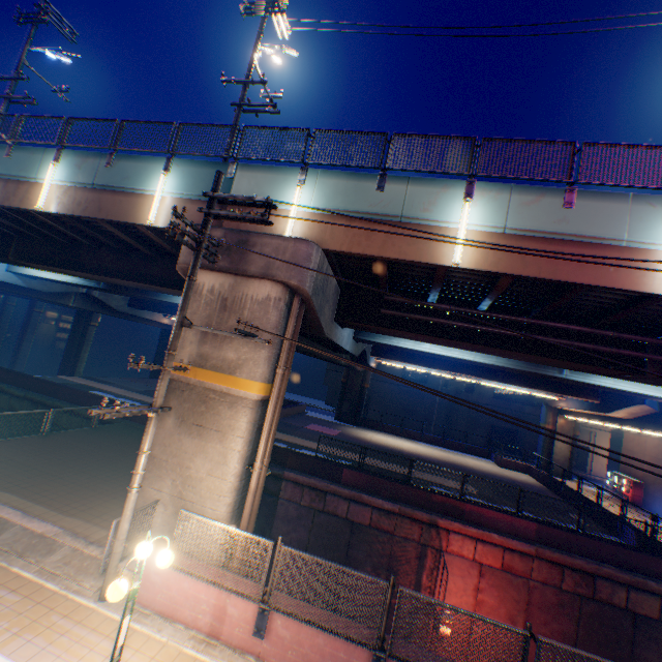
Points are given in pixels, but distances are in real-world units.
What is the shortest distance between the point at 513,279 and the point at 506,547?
41.4 ft

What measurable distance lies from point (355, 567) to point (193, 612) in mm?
11531

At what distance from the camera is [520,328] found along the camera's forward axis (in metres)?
11.7

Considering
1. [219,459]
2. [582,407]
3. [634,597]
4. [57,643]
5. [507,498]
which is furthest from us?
[582,407]

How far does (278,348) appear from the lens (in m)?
9.41

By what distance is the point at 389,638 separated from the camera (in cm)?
643

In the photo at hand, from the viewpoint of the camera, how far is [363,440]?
30.4 meters

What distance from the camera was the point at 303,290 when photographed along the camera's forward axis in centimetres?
936

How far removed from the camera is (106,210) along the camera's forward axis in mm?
11906

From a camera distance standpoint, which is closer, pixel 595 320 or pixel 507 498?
pixel 595 320

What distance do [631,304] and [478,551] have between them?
12.5 metres

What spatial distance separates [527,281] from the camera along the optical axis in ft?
32.3

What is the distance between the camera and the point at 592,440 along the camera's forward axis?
43.1 m

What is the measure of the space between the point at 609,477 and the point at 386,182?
1479 inches

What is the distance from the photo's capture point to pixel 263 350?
29.9 ft

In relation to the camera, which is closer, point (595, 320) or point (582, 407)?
point (595, 320)

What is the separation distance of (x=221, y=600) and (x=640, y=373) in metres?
13.6

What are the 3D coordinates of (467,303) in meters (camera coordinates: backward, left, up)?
(-12.23, -5.02, 1.01)

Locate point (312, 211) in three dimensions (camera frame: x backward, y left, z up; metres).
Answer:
(-10.23, 0.56, 3.69)

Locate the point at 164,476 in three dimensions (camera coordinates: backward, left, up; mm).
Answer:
(-9117, 4573, -4003)

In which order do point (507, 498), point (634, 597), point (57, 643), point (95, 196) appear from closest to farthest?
point (57, 643)
point (95, 196)
point (634, 597)
point (507, 498)

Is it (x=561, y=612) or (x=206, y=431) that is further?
(x=561, y=612)

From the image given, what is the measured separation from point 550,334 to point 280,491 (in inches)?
568
